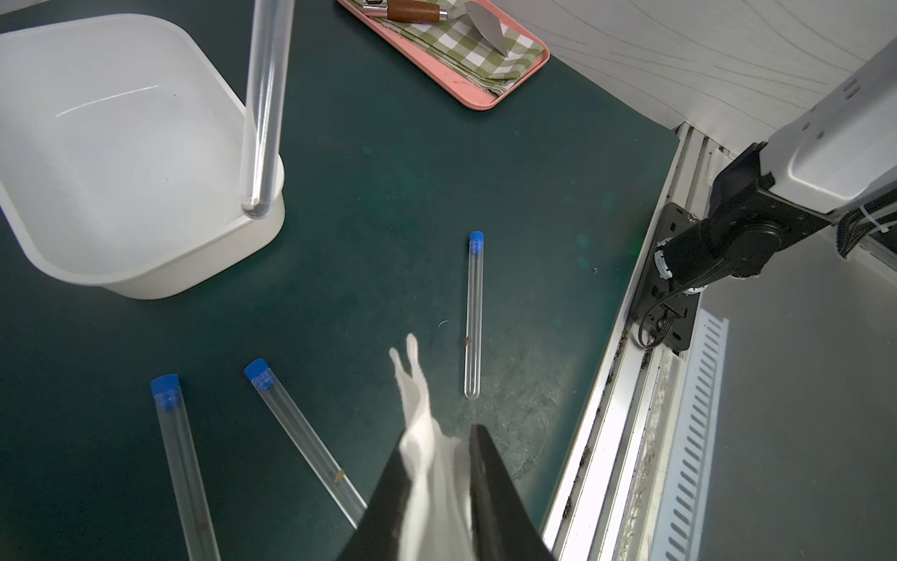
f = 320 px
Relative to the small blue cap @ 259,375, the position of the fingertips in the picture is lower.
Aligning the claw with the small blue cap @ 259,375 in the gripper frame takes 142 mm to the left and 90 mm down.
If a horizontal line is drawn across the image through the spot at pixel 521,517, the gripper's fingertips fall above it.
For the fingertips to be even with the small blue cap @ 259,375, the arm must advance 121 mm.
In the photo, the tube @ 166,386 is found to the left of the gripper.
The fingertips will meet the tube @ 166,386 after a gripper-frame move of 202 mm to the left, 86 mm down and 106 mm forward.
